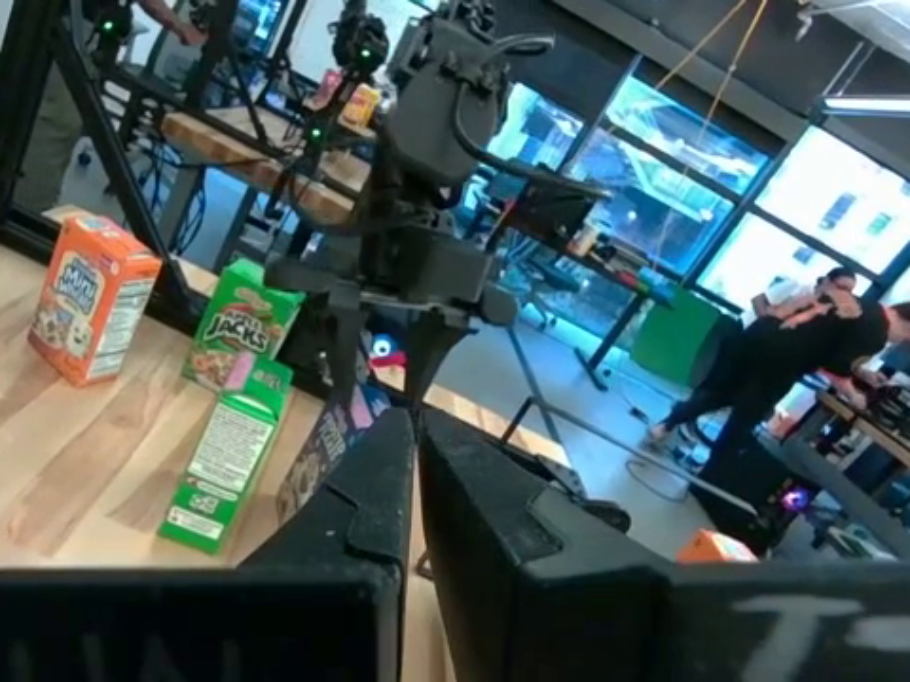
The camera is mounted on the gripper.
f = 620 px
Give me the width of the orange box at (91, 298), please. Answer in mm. 84 mm
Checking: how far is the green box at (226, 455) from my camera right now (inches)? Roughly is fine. 15 in
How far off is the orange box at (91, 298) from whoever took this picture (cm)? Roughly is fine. 49 cm
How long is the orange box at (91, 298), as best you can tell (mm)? 134 mm
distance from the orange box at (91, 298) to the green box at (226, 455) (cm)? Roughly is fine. 20 cm
